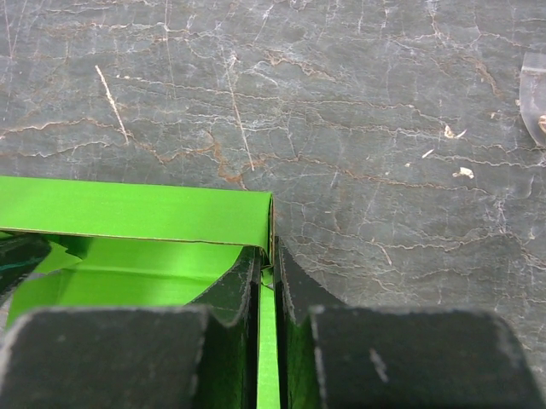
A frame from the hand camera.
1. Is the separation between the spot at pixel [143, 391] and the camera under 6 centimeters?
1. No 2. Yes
2. Yes
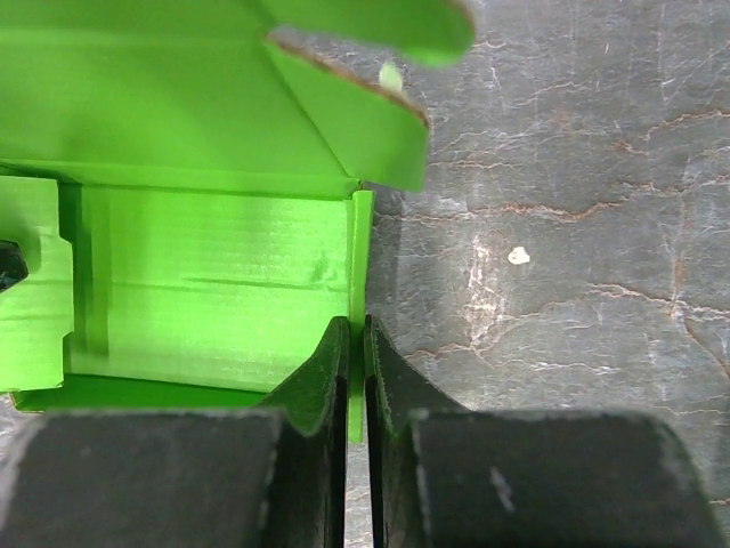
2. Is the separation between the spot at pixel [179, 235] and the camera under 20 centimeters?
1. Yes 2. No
1. Yes
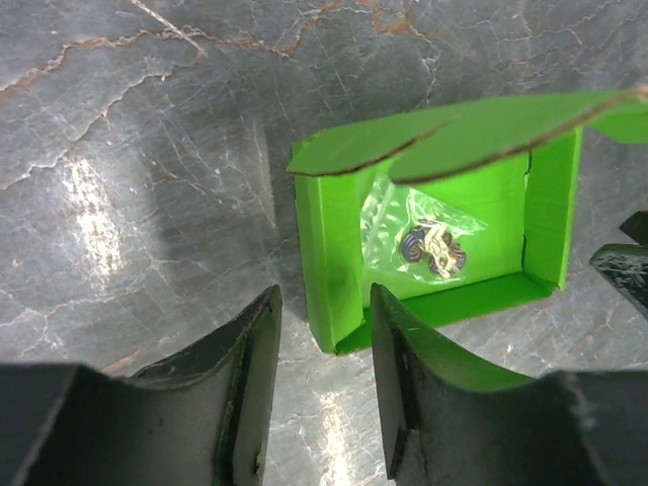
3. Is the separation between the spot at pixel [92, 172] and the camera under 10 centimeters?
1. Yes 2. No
2. No
